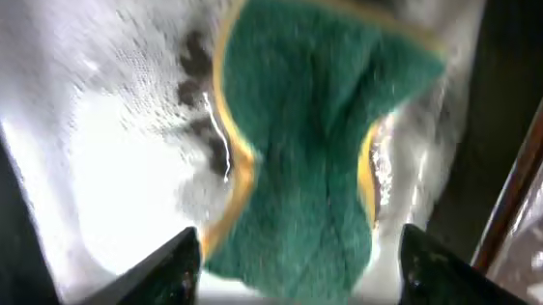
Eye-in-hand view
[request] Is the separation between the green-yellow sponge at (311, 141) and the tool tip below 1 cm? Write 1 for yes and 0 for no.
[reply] 0
